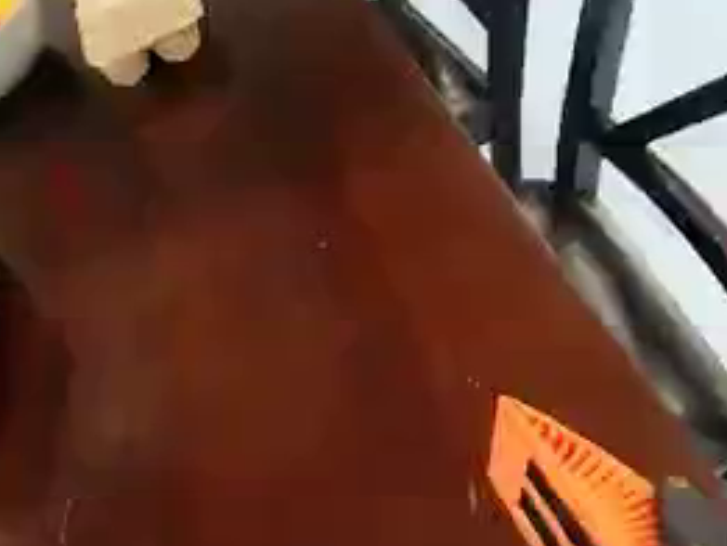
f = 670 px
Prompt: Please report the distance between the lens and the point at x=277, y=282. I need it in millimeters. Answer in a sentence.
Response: The range from the camera to the point at x=277, y=282 is 363 millimeters.

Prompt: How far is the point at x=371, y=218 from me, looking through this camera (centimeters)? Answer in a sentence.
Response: The range from the camera to the point at x=371, y=218 is 37.8 centimeters.

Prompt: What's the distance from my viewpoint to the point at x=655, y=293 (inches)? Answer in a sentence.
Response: The distance between the lens and the point at x=655, y=293 is 28.2 inches.

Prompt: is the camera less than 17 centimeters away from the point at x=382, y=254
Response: No.

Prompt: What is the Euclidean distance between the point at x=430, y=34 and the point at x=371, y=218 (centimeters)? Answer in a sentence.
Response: A string stretched from the point at x=430, y=34 to the point at x=371, y=218 would measure 72.2 centimeters.

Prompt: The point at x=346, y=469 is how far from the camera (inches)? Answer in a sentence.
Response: Relative to the camera, the point at x=346, y=469 sits at a depth of 11.6 inches.

